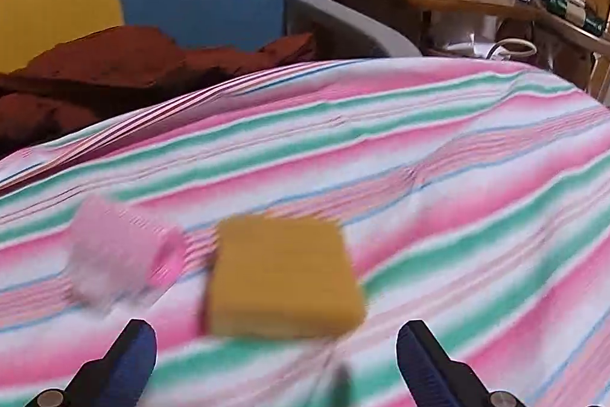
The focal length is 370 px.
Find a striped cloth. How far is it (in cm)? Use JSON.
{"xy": [502, 211], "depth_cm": 22.0}
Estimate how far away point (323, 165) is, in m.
0.263
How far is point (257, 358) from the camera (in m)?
0.162
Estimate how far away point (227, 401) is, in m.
0.148
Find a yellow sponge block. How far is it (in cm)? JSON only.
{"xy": [282, 279], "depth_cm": 15.3}
